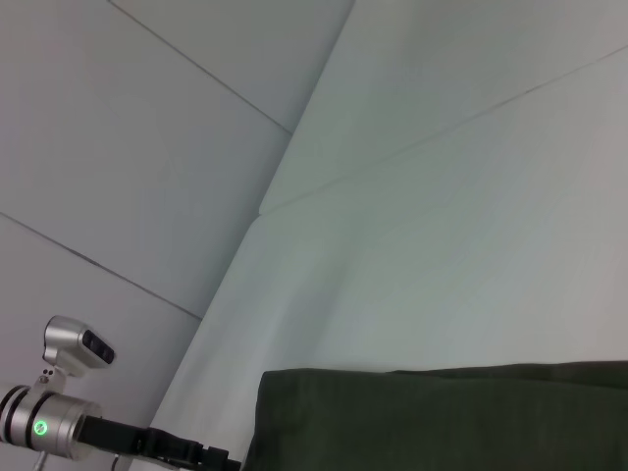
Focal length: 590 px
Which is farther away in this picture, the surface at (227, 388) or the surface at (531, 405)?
The surface at (227, 388)
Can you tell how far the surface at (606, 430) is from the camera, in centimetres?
About 30 centimeters
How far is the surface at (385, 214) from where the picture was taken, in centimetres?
About 66 centimeters
